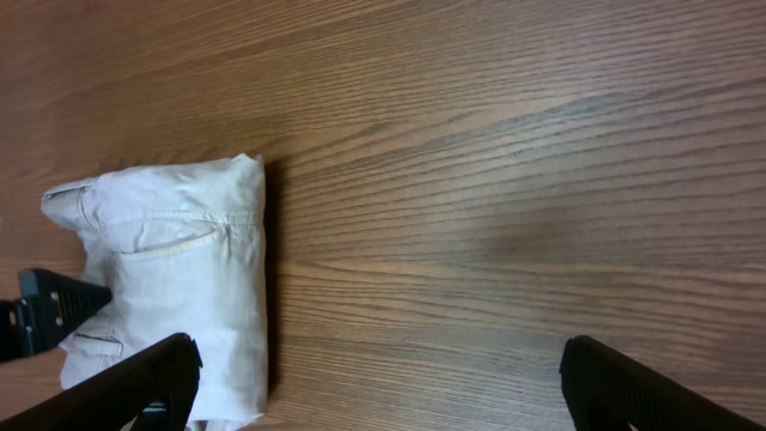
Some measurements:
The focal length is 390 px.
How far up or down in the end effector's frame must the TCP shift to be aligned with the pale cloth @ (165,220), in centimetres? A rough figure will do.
You'd move 7 centimetres down.
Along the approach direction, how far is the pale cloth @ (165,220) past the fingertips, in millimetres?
Close to 228 millimetres.
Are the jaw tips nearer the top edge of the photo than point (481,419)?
Yes.
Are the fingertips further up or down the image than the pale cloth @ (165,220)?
In the image, the fingertips appear further down.
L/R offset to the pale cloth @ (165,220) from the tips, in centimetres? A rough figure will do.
Close to 19 centimetres to the left.
